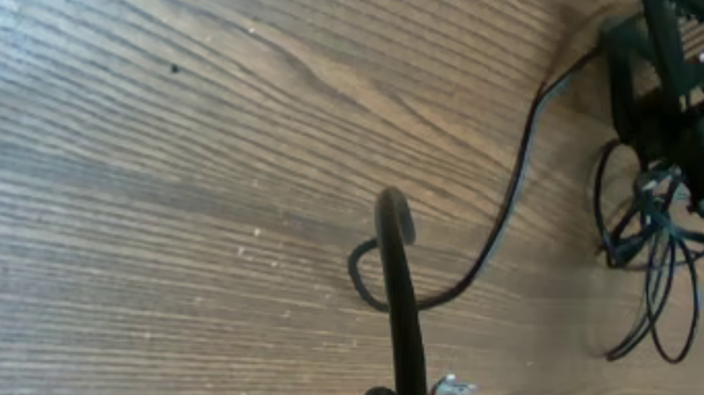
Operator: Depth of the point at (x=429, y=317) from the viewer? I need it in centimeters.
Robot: about 40.3 centimeters
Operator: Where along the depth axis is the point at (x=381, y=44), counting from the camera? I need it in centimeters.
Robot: about 32.5 centimeters
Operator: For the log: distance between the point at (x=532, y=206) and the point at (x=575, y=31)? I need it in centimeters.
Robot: about 12.1 centimeters
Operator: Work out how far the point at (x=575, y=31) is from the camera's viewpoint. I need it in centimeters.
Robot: about 43.2 centimeters
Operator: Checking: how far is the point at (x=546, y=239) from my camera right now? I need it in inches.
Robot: about 18.6 inches
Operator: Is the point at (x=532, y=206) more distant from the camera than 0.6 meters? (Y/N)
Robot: N
